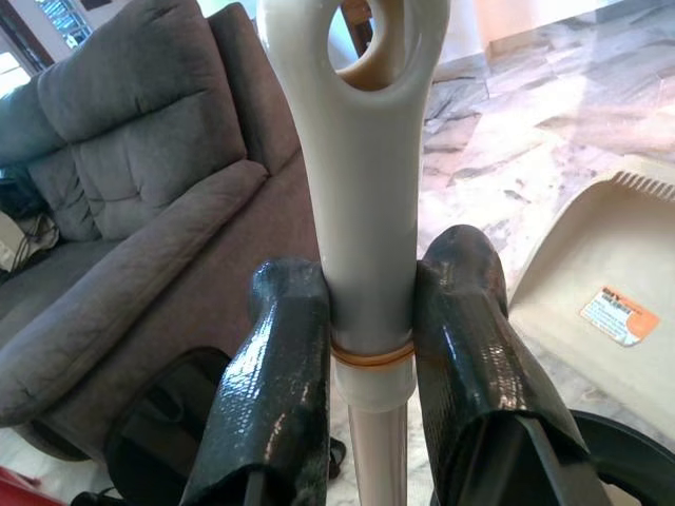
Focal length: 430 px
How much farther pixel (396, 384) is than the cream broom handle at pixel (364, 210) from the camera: 0.026 m.
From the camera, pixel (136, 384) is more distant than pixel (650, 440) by 0.347 m.
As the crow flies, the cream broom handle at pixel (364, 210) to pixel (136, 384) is 0.855 m.
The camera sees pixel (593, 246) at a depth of 0.484 m.
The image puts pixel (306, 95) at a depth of 0.066 m.
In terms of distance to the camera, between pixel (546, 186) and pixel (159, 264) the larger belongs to pixel (546, 186).
